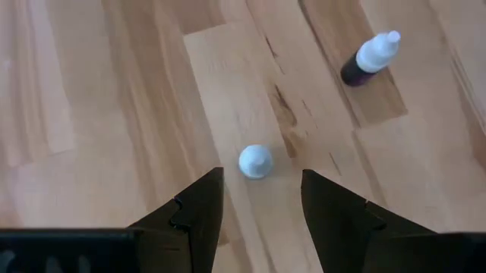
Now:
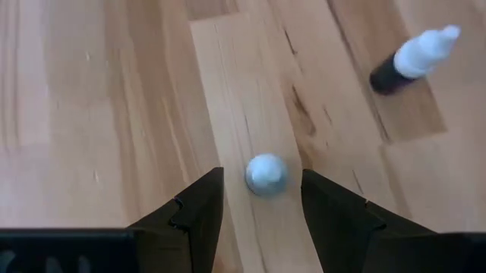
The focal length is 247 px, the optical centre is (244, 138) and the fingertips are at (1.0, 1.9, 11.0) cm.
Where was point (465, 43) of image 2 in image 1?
[419, 38]
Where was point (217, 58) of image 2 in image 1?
[209, 66]
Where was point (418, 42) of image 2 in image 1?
[371, 45]
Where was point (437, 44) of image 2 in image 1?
[385, 46]
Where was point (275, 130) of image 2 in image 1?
[262, 124]
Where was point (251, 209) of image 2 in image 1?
[247, 192]
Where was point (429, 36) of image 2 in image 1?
[379, 39]
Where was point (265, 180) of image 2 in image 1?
[256, 166]
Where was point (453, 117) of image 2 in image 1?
[413, 101]
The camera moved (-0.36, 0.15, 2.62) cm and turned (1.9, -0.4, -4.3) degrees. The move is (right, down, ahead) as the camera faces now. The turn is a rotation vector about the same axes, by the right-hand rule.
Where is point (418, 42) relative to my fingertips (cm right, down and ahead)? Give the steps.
Match in image 1: (371, 45)
Lens distortion: small
With the camera's turn undone = (371, 45) rotated by (-1.9, 0.4, 4.3) degrees = (378, 64)
Shift in x = 378 − 418 = -40 px
Pixels from centre = 378 − 244 = 134 px
Depth = (focal length × move right − pixels from centre × move ahead) / shift = (247 × (-0.36) − 134 × 2.62) / (-40) = (-88.92 − 351.08) / (-40) = -440 / (-40) = 11.0 cm
Right of the camera = (x − centre x) × depth / focal length = (418 − 244) × 11.0 / 247 = 7.7 cm
Down from the camera = (y − centre y) × depth / focal length = (42 − 138) × 11.0 / 247 = -4.3 cm
Offset = (right, down, depth) − fingertips = (7.7, -4.3, 11.0) − (1.0, 1.9, 11.0) = (6.7, -6.2, 0.0) cm
Would closing now pinch that exact spot? no
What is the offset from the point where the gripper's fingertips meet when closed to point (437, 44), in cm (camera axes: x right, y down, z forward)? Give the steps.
Match in image 1: (385, 46)
Lens distortion: small
With the camera's turn undone = (385, 46) rotated by (-1.9, 0.4, 4.3) degrees = (392, 66)
Shift in x = 392 − 437 = -45 px
Pixels from centre = 392 − 244 = 148 px
Depth = (focal length × move right − pixels from centre × move ahead) / shift = (247 × (-0.36) − 148 × 2.62) / (-45) = (-88.92 − 387.76) / (-45) = -476.68 / (-45) = 10.6 cm
Right of the camera = (x − centre x) × depth / focal length = (437 − 244) × 10.6 / 247 = 8.3 cm
Down from the camera = (y − centre y) × depth / focal length = (44 − 138) × 10.6 / 247 = -4.0 cm
Offset = (right, down, depth) − fingertips = (8.3, -4.0, 10.6) − (1.0, 1.9, 11.0) = (7.3, -5.9, -0.4) cm
Would closing now pinch that exact spot? no
